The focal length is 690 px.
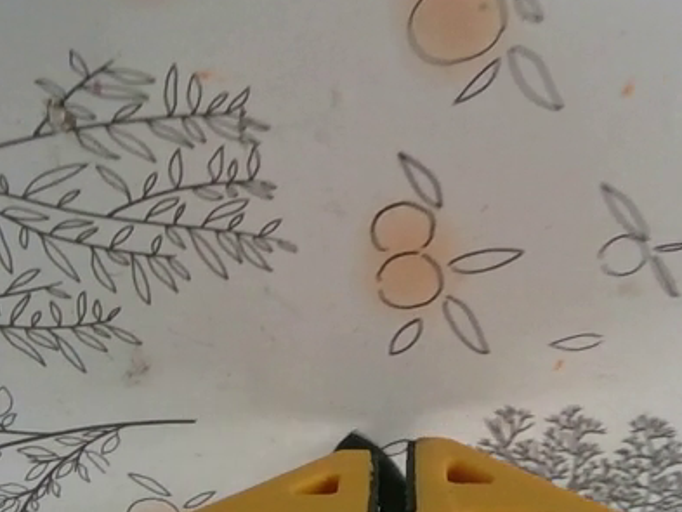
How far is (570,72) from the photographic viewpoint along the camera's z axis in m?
0.089

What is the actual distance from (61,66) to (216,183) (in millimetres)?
25

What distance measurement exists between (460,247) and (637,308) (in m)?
0.029

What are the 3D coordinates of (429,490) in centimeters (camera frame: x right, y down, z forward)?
(1.0, 2.6, 7.6)

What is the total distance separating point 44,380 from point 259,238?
0.133 ft

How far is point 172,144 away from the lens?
0.094m

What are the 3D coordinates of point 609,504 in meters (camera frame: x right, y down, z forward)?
(0.045, 0.041, 0.113)

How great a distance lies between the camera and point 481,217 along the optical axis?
9.7 centimetres

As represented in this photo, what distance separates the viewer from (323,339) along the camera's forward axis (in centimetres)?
10.4

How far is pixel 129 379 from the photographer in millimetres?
107

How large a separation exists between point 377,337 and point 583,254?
33mm

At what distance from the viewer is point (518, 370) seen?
0.105m

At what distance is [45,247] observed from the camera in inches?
3.92

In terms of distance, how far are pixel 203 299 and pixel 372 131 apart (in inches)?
1.37

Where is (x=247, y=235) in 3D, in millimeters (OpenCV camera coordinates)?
(-13, -3, 98)

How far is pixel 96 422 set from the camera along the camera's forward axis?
0.109 metres

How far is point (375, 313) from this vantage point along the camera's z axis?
102mm

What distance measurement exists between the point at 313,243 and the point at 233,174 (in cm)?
1.5
